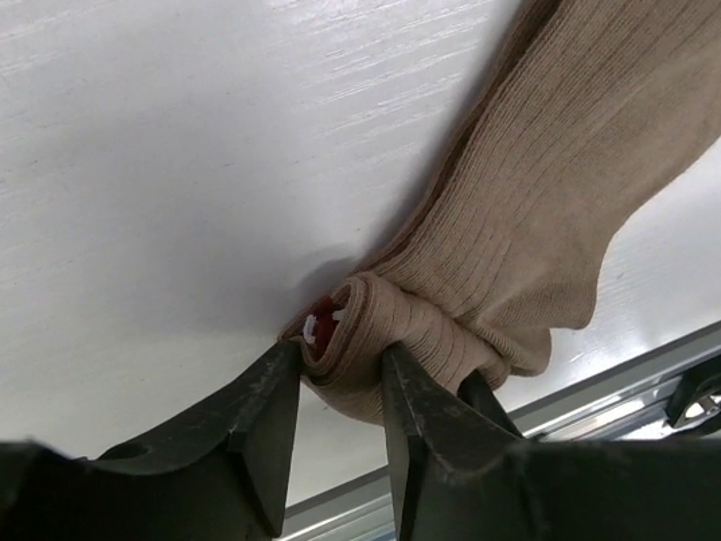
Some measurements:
1. Tell me the distance from the camera to the surface at x=400, y=291.
A: 235 millimeters B: 143 millimeters
B
2. Find the distance between the surface at x=557, y=19 and the camera.
A: 216 millimeters B: 110 millimeters
B
3. Of the surface at x=198, y=296 and the surface at x=102, y=32, which lies nearer to the camera?
A: the surface at x=198, y=296 B: the surface at x=102, y=32
B
4. Check whether the surface at x=315, y=67 lies at a greater depth than the surface at x=378, y=537.
A: Yes B: No
B
5. What's the straight distance from the surface at x=198, y=296 over to the surface at x=119, y=341?
A: 11 millimeters B: 3 millimeters C: 5 millimeters D: 24 millimeters
D
6. Depth to the surface at x=119, y=341, please.
A: 133 millimeters B: 69 millimeters C: 256 millimeters
A
